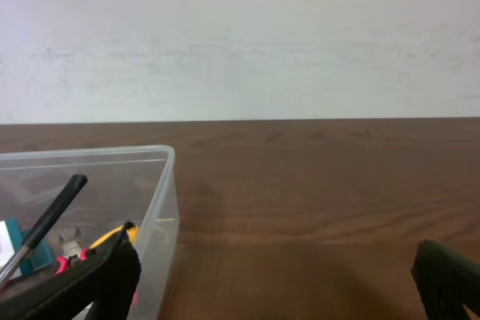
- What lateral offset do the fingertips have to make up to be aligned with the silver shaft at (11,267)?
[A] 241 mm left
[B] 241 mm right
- A
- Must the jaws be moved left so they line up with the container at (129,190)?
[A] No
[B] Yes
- B
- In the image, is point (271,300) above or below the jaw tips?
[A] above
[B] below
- B
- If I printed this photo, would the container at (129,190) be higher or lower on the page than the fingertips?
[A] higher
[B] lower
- A
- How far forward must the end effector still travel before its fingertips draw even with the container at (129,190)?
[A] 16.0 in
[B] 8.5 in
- B
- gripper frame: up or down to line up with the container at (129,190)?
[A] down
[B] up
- A
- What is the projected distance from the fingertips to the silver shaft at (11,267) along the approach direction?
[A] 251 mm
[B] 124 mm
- B
